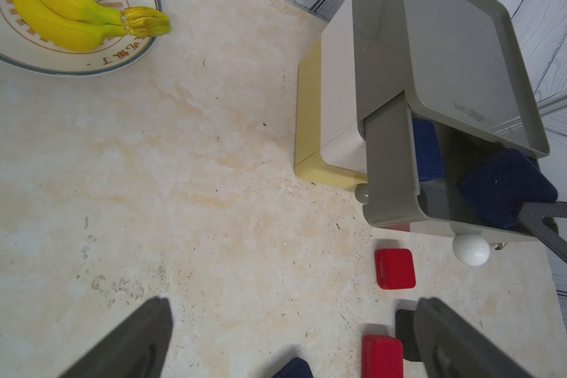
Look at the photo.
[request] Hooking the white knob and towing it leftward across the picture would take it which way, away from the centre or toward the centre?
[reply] toward the centre
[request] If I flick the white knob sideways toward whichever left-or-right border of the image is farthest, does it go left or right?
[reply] left
